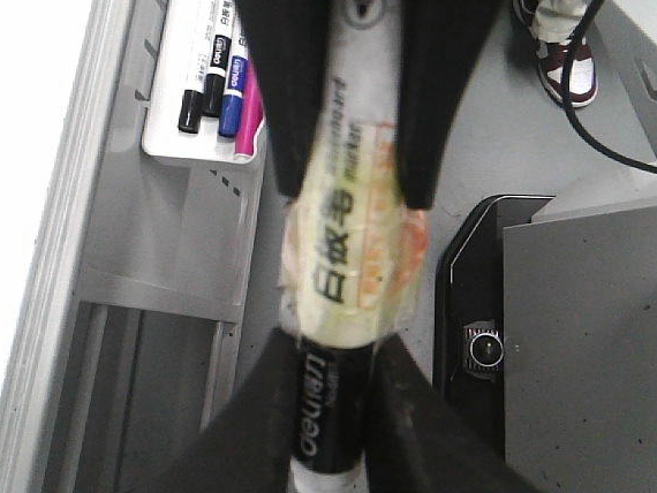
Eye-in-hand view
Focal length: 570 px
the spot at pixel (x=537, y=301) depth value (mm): 741
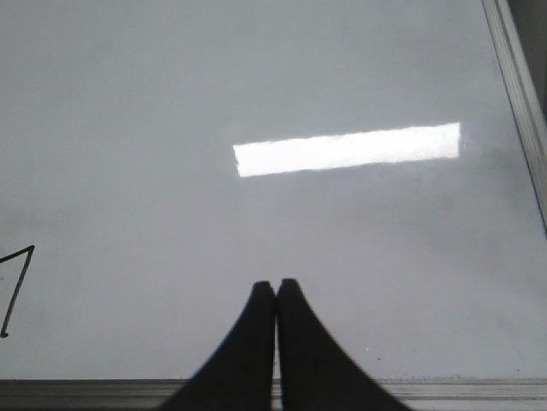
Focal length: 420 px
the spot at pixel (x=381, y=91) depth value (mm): 327
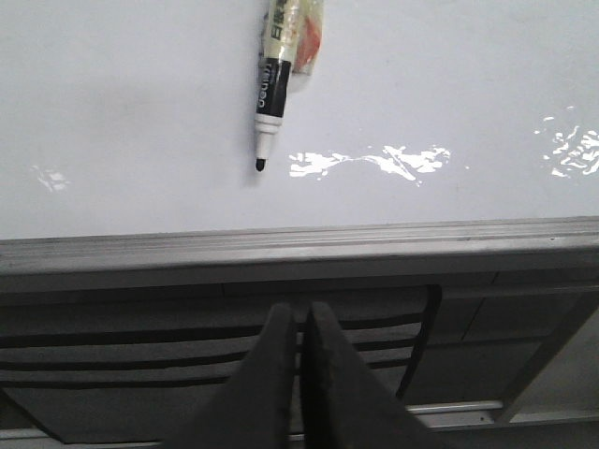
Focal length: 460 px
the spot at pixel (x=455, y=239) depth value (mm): 271
